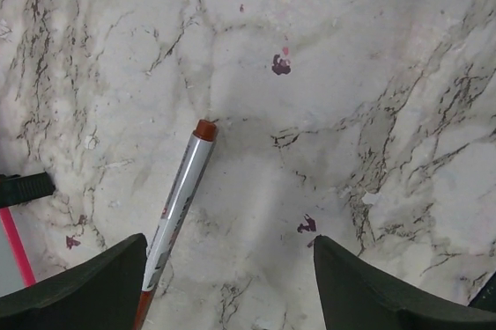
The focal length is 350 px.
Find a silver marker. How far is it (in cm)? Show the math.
Position in the image: (176, 215)
Opposite edges: (157, 227), (177, 235)
Span in pixels = sqrt((177 - 157)**2 + (235 - 227)**2) = 22 px
Real span ~ 1.2 cm
Depth = focal length * real span / span in pixels = 350 * 1.2 / 22 = 19.1 cm
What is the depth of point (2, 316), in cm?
6.4
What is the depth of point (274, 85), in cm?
16.0
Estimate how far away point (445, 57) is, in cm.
14.7
